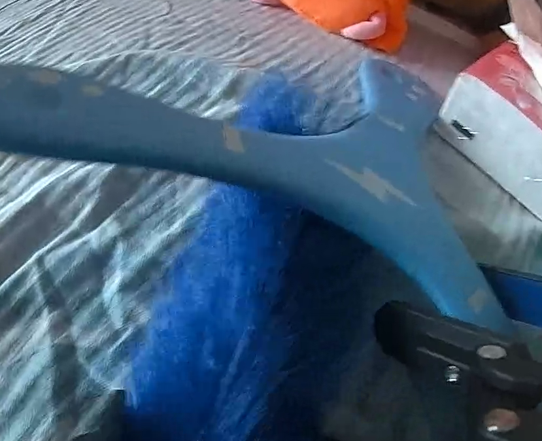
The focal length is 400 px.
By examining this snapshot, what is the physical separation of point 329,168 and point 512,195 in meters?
0.137

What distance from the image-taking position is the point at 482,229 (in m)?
0.181

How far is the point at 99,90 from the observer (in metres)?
0.103

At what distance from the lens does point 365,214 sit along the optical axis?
12.5cm

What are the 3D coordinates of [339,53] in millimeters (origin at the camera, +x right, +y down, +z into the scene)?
(49, -113, 254)

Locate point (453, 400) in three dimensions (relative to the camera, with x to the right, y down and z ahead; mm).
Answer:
(71, 62, 128)

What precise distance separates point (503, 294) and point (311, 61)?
174 millimetres

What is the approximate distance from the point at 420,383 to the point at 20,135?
0.146 metres

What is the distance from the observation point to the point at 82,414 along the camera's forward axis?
0.104m

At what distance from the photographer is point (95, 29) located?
0.797 feet

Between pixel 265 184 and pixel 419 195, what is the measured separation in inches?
2.54

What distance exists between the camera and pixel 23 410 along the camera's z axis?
0.330ft

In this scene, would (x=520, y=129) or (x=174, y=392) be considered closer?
(x=174, y=392)

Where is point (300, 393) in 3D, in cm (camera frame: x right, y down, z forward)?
(1.0, 5.1, 11.2)

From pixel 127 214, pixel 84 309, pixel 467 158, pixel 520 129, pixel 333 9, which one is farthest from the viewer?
pixel 333 9

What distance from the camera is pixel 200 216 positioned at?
15.6 cm

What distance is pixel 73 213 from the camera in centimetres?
14.7

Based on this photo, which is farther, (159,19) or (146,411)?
(159,19)

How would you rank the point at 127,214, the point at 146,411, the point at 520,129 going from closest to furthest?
the point at 146,411 → the point at 127,214 → the point at 520,129

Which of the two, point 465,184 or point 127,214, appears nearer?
point 127,214

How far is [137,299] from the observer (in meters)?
0.131

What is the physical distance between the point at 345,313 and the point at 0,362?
121 millimetres

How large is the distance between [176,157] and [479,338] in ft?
0.309
